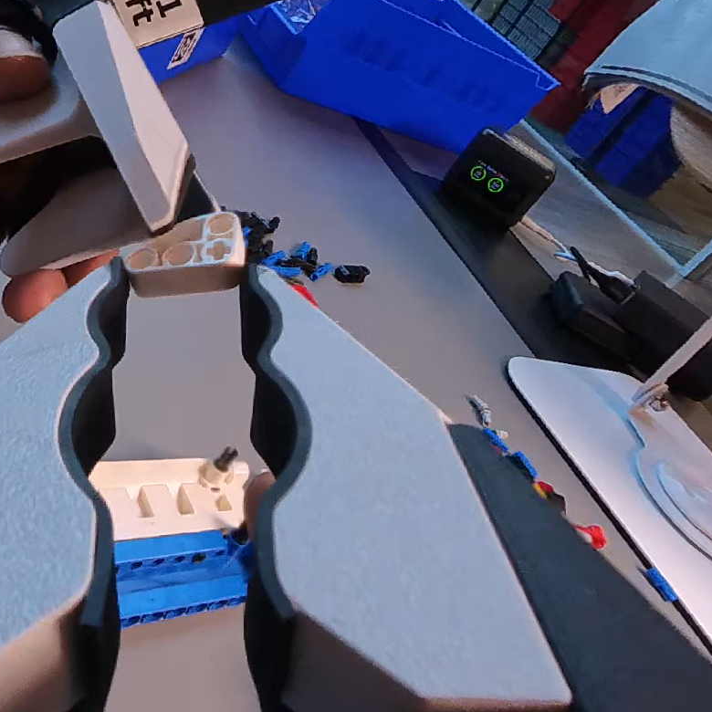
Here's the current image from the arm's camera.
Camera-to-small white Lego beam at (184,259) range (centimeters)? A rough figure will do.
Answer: 14
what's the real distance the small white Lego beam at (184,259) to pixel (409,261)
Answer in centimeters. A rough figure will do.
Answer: 40
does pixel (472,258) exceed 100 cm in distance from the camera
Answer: no
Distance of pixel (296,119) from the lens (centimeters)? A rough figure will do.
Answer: 61
